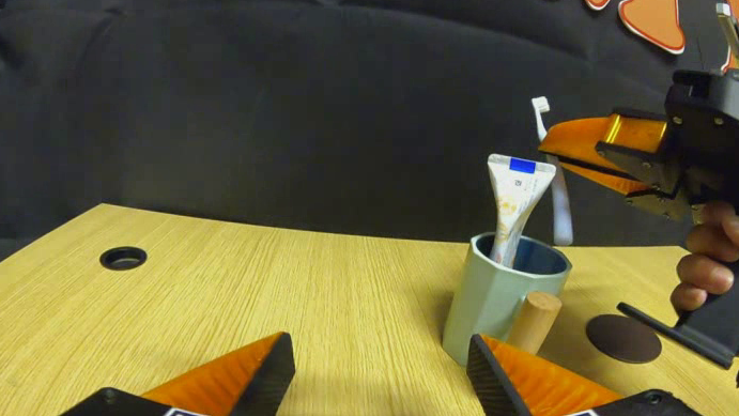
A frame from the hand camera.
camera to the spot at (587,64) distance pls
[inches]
14.5 inches.

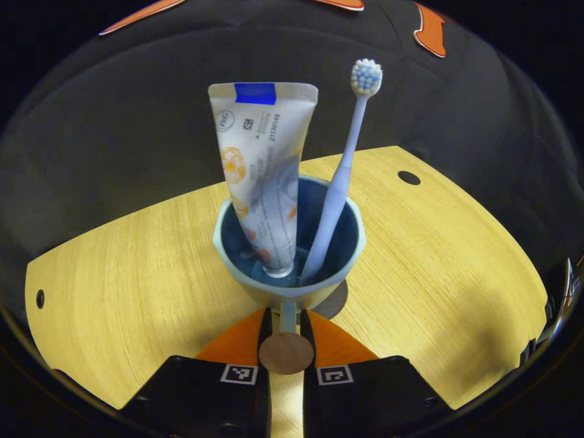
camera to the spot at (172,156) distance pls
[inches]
9.6 inches.

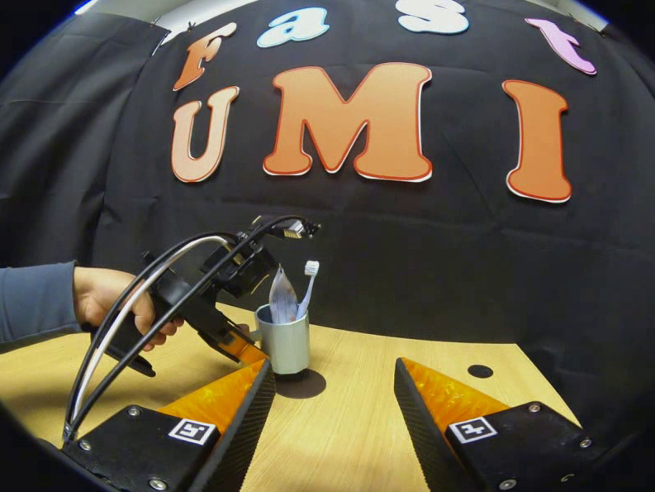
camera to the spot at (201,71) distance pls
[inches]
23.6 inches.

